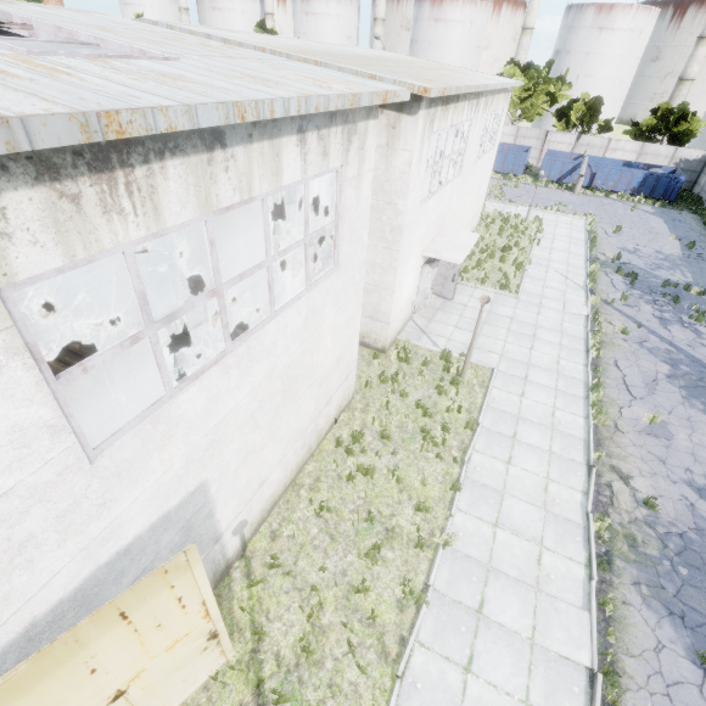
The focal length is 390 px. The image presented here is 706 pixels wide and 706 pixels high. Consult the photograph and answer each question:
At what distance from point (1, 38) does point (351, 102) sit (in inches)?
173

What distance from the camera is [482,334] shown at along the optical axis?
15595mm

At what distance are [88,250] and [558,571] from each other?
10.1m

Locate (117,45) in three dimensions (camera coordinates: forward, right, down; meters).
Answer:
(5.63, -3.40, -4.45)

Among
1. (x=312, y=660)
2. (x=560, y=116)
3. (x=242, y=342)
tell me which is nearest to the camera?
(x=242, y=342)

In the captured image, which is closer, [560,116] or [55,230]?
[55,230]

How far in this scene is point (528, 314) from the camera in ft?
56.0

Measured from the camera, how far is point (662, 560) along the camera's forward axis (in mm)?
8699

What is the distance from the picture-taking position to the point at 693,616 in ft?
25.7

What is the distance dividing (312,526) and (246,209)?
311 inches

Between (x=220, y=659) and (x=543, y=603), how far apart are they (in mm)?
6168

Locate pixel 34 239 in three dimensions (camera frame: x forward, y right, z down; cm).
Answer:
(303, -245, -88)

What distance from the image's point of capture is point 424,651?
23.4 feet

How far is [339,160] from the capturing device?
678 cm

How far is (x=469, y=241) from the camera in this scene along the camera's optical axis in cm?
1525

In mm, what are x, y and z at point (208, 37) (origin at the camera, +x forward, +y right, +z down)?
(10290, -3820, -8389)

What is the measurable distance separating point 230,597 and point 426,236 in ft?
40.1

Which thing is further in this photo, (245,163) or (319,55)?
(319,55)

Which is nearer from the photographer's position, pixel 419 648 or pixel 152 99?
pixel 152 99

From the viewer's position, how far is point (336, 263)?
321 inches

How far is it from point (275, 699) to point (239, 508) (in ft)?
10.0

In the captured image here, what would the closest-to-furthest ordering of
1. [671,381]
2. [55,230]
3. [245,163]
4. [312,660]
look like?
[55,230]
[245,163]
[312,660]
[671,381]

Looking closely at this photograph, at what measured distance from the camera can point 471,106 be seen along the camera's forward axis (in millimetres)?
14171
